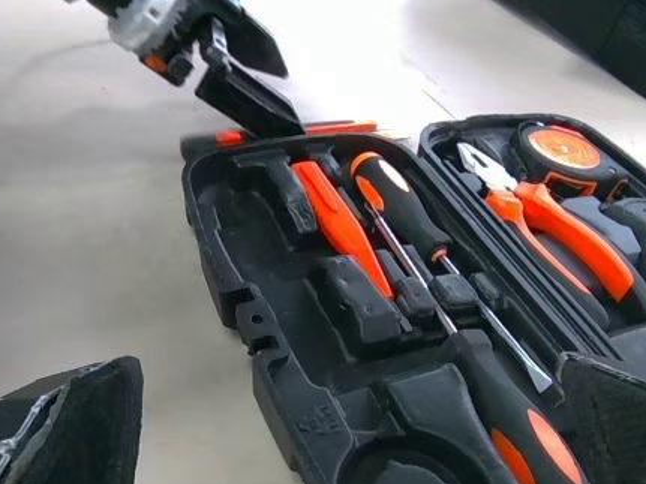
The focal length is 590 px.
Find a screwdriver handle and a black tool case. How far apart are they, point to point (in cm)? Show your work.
Screwdriver handle: pixel (532, 447), depth ~ 22.8 cm
Black tool case: pixel (363, 397), depth ~ 24.1 cm
Offset in the image plane ~ 6.6 cm
Depth offset = 24.1 - 22.8 = 1.3 cm
Distance = sqrt(offset in the image plane**2 + depth offset**2) = sqrt(6.6**2 + 1.3**2) = 6.7 cm
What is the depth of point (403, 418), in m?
0.231
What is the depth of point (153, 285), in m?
0.284
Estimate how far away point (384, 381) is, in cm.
24.3
